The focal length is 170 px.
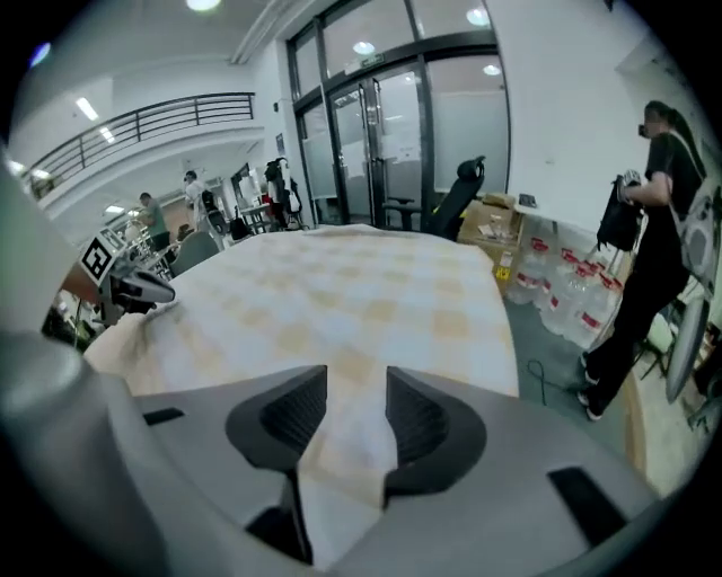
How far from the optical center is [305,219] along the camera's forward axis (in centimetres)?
316.6

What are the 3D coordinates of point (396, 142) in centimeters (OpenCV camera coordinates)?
(49.5, -193.8, 179.7)

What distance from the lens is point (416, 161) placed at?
1.813 m

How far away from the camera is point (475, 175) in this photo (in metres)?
0.844

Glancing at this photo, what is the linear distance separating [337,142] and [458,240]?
2.473 meters

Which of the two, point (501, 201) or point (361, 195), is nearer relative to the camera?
point (501, 201)

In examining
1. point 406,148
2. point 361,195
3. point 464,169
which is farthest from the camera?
point 361,195

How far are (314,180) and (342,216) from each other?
38.32 inches

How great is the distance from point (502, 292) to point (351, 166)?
2.645 m

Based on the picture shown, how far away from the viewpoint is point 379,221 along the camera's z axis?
8.611ft

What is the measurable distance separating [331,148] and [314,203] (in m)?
1.167

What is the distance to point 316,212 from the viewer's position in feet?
10.818

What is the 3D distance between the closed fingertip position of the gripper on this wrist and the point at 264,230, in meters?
3.481

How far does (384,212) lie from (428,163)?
0.960m

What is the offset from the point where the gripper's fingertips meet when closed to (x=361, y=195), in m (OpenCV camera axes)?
(0.048, -1.576, 2.438)

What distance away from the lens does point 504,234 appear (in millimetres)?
1120

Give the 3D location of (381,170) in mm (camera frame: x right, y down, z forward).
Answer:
(327, -1698, 2126)

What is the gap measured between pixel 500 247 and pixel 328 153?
9.415ft

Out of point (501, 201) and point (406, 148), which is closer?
point (501, 201)

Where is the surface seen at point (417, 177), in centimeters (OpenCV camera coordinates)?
(77.6, -147.2, 192.9)

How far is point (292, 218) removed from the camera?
3.035m

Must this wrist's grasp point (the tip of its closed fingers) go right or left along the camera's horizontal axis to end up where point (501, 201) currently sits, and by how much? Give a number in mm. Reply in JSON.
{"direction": "right", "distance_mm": 1281}

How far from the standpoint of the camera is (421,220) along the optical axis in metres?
2.215

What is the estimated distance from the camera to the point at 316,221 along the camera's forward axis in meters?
3.389

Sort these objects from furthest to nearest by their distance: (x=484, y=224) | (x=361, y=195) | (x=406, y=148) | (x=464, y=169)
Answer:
(x=361, y=195) → (x=406, y=148) → (x=484, y=224) → (x=464, y=169)
